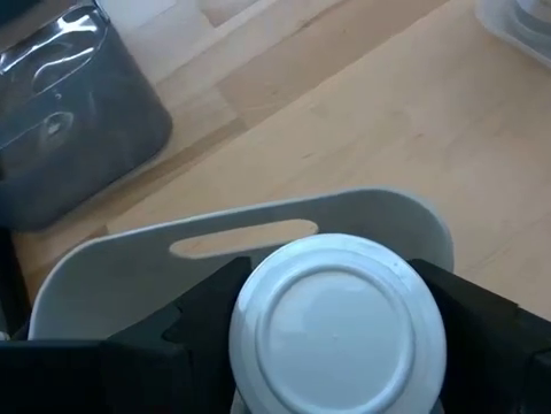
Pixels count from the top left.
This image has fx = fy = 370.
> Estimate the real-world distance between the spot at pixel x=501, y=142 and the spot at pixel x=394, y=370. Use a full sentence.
The direct distance between the spot at pixel x=501, y=142 and the spot at pixel x=394, y=370 works out to 0.18 m.
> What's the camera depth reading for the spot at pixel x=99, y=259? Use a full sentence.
The spot at pixel x=99, y=259 appears at a camera distance of 0.14 m.
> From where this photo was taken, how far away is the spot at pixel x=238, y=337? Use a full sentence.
The spot at pixel x=238, y=337 sits 0.08 m from the camera.
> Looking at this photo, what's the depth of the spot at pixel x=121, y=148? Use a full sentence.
Along the camera's viewing axis, the spot at pixel x=121, y=148 is 0.23 m out.
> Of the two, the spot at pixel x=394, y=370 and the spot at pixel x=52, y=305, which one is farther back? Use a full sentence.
In terms of distance to the camera, between the spot at pixel x=394, y=370 and the spot at pixel x=52, y=305 the larger belongs to the spot at pixel x=52, y=305.
